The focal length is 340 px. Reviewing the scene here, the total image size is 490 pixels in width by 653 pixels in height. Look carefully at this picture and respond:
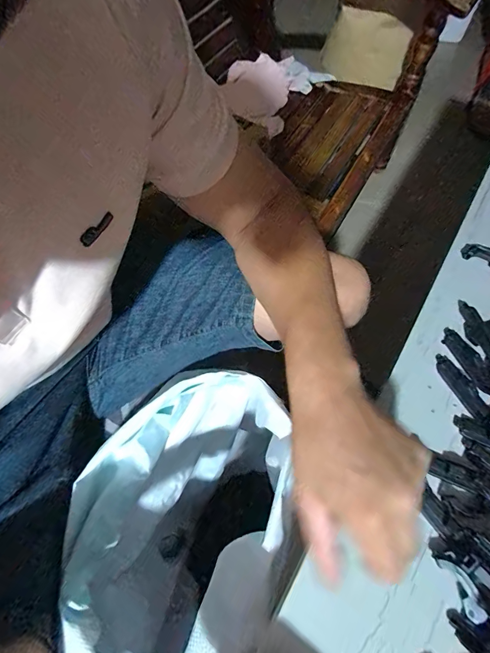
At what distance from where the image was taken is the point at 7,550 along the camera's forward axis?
0.35m

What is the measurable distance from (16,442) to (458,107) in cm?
178.3

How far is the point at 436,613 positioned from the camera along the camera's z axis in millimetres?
266

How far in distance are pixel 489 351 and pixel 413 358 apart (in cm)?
7.4

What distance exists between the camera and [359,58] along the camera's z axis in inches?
40.79

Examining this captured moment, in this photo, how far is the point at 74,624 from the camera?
346 millimetres

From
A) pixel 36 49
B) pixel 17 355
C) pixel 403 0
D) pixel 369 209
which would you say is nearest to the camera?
pixel 36 49

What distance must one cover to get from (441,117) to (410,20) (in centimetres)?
69.5

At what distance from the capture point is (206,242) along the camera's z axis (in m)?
0.45

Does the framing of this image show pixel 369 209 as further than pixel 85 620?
Yes

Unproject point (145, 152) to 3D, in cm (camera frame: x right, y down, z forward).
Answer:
(-7.2, -12.6, 24.8)

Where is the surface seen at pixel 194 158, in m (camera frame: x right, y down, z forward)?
(-0.043, -0.145, 0.293)

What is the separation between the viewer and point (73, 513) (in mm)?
399

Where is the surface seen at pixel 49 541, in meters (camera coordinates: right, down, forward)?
(-0.206, 0.226, 0.374)

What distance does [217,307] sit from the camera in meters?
0.42

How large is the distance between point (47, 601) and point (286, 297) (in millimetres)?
375

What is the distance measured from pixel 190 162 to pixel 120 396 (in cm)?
32.6

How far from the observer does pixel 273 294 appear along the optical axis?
31.5 cm

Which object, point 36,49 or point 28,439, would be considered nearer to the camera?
point 36,49

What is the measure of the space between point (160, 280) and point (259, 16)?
1.01m

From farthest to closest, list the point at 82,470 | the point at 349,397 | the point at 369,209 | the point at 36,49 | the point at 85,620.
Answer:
1. the point at 369,209
2. the point at 82,470
3. the point at 85,620
4. the point at 349,397
5. the point at 36,49

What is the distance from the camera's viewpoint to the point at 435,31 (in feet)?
2.60
